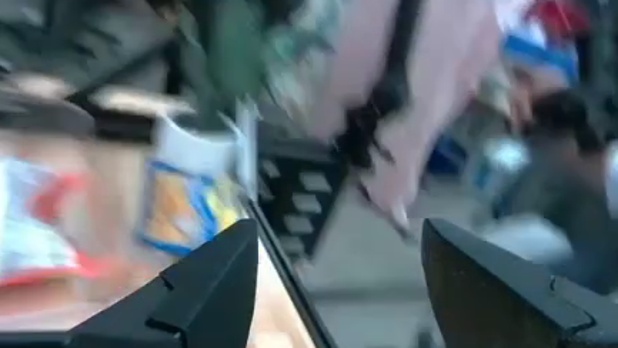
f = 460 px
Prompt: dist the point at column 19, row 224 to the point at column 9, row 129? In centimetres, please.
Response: 25cm

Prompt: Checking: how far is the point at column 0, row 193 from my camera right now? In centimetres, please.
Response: 35cm

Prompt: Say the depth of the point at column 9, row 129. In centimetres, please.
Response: 54cm

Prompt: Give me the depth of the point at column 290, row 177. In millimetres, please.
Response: 774mm

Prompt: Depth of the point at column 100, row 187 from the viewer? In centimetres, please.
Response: 52cm

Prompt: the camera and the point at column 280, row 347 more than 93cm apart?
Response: no

